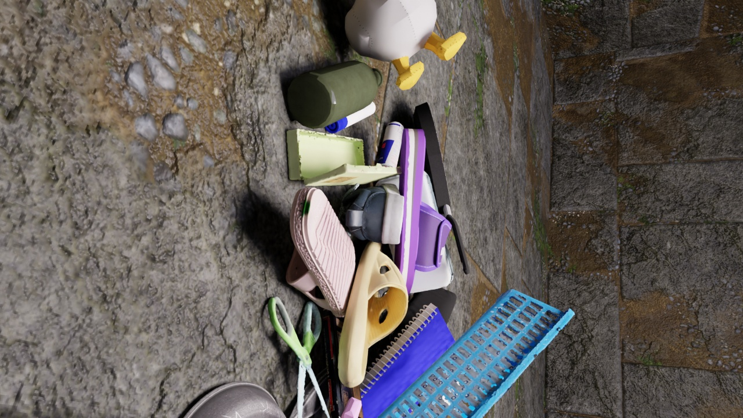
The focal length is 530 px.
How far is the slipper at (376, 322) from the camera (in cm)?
75.2
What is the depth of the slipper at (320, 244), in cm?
66.9
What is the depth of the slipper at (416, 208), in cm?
83.3
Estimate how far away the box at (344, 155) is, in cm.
74.4
